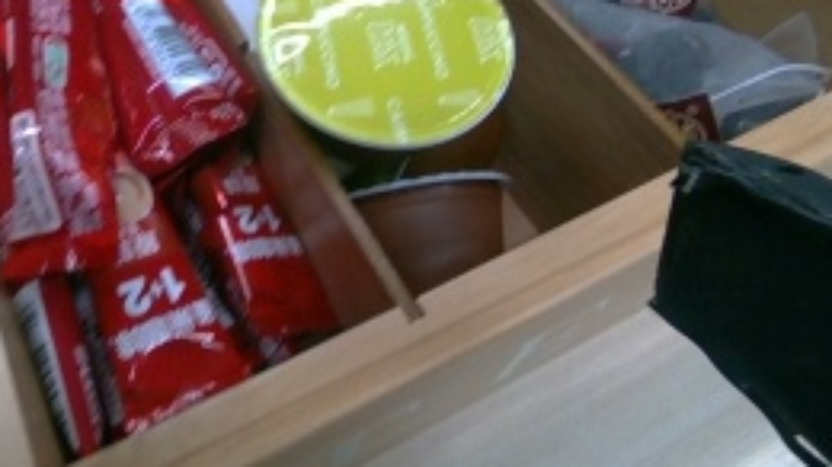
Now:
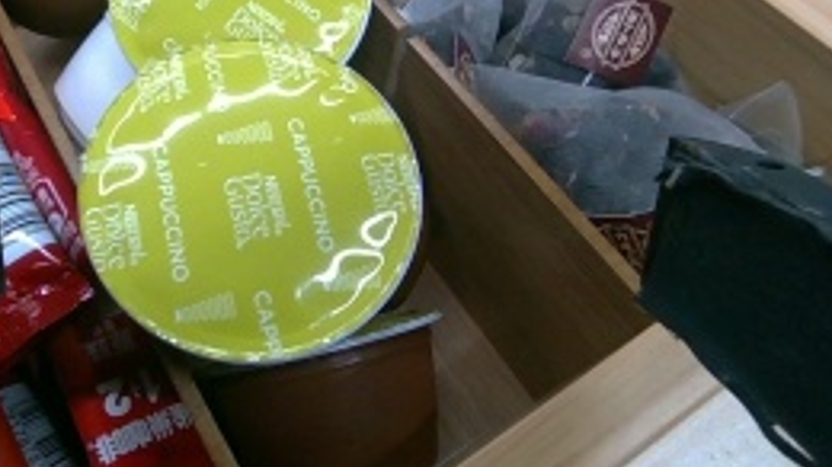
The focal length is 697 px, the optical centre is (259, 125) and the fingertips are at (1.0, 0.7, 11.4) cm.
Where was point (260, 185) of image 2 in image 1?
[392, 29]
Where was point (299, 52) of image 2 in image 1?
out of view
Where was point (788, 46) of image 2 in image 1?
out of view
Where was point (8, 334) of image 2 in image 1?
[177, 146]
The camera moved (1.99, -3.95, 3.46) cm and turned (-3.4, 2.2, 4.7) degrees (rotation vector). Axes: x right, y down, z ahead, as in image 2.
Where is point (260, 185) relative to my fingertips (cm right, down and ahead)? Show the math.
In image 1: (392, 29)
Lens distortion: small
Without the rotation = (392, 29) rotated by (3.4, -2.2, -4.7) degrees = (356, -22)
Disparity in y = -22 - 185 = -207 px
Pixels from centre = -22 - 125 = -147 px
Depth = (focal length · move down - pixels from centre · move ahead) / disparity = (697 · (-3.95) - (-147) · 3.46) / (-207) = (-2753.15 - (-508.62)) / (-207) = -2244.53 / (-207) = 10.8 cm
Right of the camera = (x - centre x) · depth / focal length = (260 - 259) · 10.8 / 697 = 0.0 cm
Down from the camera = (y - centre y) · depth / focal length = (185 - 125) · 10.8 / 697 = 0.9 cm
From the fingertips = (right, down, depth) - fingertips = (0.0, 0.9, 10.8) - (1.0, 0.7, 11.4) = (-1.0, 0.2, -0.6) cm
Would the fingertips close on that exact spot? yes
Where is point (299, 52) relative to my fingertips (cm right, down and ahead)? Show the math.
In image 1: out of view, so can't triangulate
Depth by eye ≈ 12.0 cm
Right of the camera = (x - centre x) · depth / focal length = (299 - 259) · 12.0 / 697 = 0.7 cm
Down from the camera = (y - centre y) · depth / focal length = (52 - 125) · 12.0 / 697 = -1.3 cm
From the fingertips = (right, down, depth) - fingertips = (0.7, -1.3, 12.0) - (1.0, 0.7, 11.4) = (-0.3, -2.0, 0.6) cm
Would the fingertips close on that exact spot? maybe
